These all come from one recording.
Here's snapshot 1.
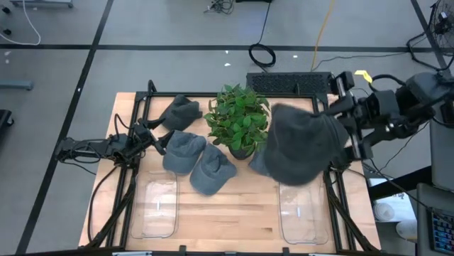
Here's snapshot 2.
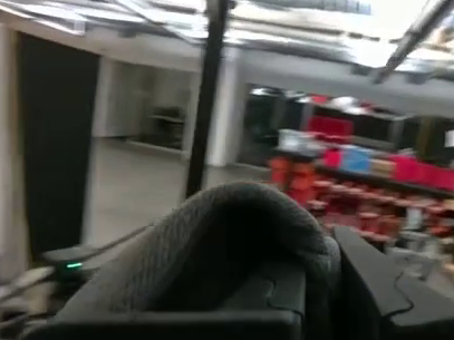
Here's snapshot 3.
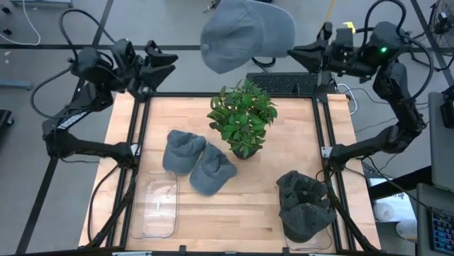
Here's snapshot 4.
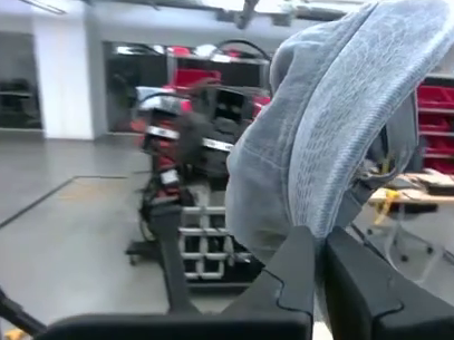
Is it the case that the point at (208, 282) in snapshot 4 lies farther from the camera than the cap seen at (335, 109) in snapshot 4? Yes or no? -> yes
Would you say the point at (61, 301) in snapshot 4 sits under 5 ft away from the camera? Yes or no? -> no
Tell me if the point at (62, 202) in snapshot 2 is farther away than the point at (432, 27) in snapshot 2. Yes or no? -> yes
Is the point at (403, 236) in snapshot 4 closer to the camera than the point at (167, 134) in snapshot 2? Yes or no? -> yes
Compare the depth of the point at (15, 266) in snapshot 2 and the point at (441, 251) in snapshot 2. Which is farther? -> the point at (15, 266) in snapshot 2
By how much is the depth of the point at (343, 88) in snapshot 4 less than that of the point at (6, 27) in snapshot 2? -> 7.4 ft
